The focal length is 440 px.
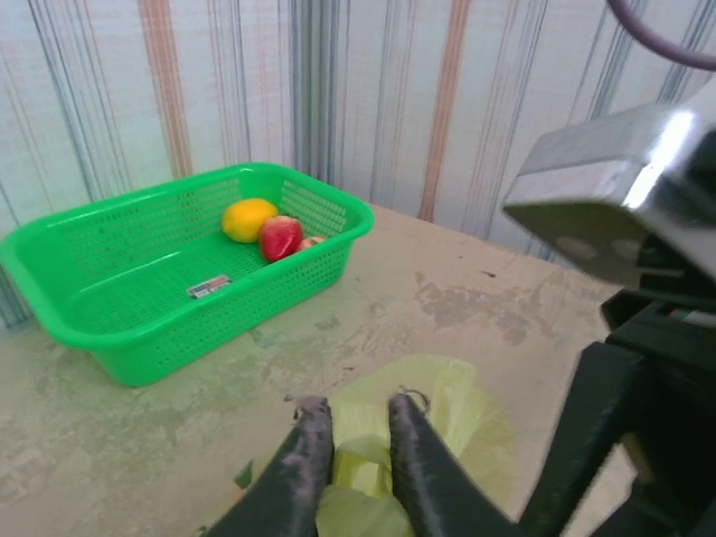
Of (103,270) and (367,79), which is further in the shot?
(367,79)

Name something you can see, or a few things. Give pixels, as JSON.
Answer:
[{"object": "plastic bag", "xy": [442, 392]}]

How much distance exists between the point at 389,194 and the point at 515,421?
1.700 ft

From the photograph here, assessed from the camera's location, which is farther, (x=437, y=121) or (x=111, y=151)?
(x=437, y=121)

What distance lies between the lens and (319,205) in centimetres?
62.1

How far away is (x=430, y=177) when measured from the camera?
30.78 inches

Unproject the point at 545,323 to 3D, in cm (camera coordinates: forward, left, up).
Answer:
(54.5, -24.1, -7.3)

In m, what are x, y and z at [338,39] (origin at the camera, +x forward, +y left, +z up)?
(0.759, 0.026, 0.395)

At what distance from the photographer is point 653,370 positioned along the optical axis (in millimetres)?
119

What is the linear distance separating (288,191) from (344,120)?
0.807ft

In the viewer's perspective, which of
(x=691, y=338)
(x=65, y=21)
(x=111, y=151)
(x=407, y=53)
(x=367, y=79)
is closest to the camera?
(x=691, y=338)

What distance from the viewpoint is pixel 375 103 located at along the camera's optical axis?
77.5 centimetres

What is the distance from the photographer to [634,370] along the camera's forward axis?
0.118 m

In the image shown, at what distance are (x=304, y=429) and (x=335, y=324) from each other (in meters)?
0.441

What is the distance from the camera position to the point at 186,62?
0.599 meters

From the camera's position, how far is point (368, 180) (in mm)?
854

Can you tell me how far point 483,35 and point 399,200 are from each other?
1.019ft

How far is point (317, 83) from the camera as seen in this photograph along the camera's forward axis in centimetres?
80.2
